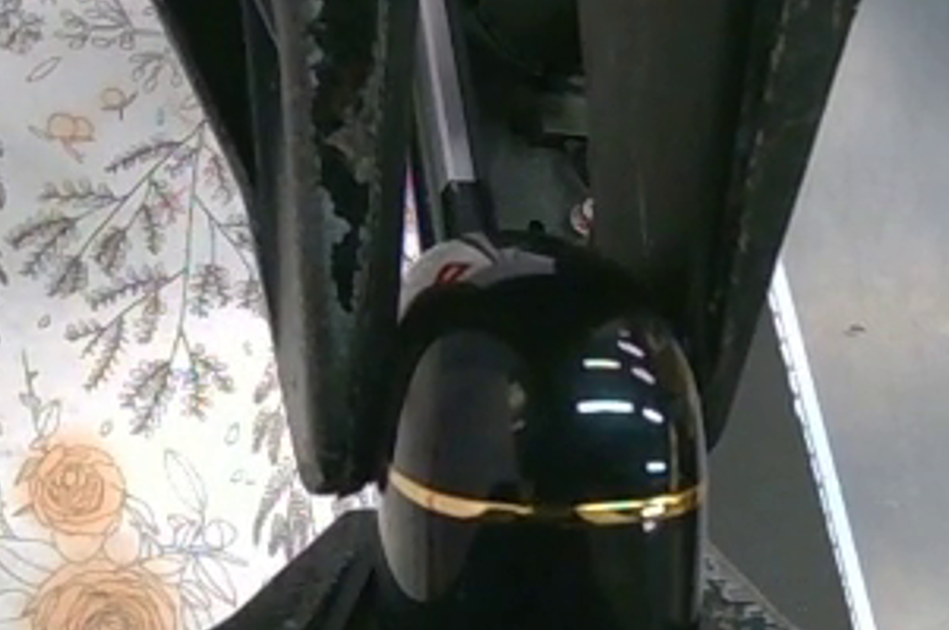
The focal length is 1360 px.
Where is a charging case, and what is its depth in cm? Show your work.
Location: (537, 628)
Edges: (382, 543), (697, 549)
Apparent size = √((697 − 382)² + (549 − 543)²) = 315 px
Actual size ≈ 2.3 cm
Depth = focal length × actual size / apparent size = 1360 × 2.3 / 315 = 9.9 cm
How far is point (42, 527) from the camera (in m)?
0.377
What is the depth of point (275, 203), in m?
0.114
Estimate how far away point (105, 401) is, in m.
0.398
